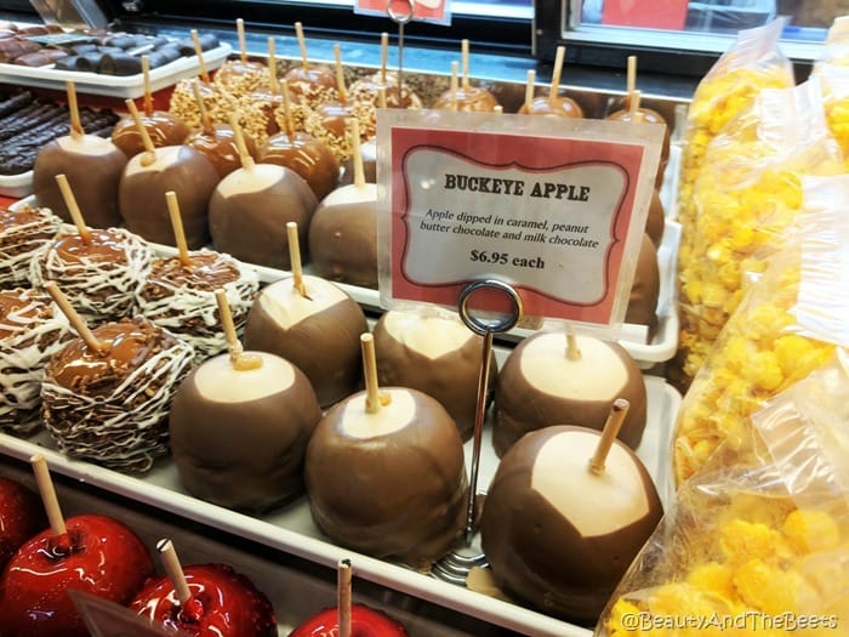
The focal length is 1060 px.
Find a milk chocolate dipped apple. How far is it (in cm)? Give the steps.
Pixel: (387, 472)
Endpoints: (363, 336), (419, 567)
Apparent span = √((419 − 363)² + (567 − 336)²) = 238 px
True span ≈ 12.3 cm
Depth = focal length × true span / apparent span = 1060 × 12.3 / 238 = 54.8 cm
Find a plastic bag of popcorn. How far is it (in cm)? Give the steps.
Pixel: (746, 209)
Endpoints: (676, 384), (812, 80)
Apparent span = √((812 − 676)² + (384 − 80)²) = 333 px
True span ≈ 20.2 cm
Depth = focal length × true span / apparent span = 1060 × 20.2 / 333 = 64.3 cm
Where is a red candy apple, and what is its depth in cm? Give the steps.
Pixel: (358, 624)
Endpoints: (289, 633), (403, 626)
Apparent span = √((403 − 289)² + (633 − 626)²) = 114 px
True span ≈ 5.4 cm
Depth = focal length × true span / apparent span = 1060 × 5.4 / 114 = 50.2 cm
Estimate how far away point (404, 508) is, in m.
0.543
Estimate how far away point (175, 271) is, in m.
0.679
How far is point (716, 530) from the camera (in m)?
0.458
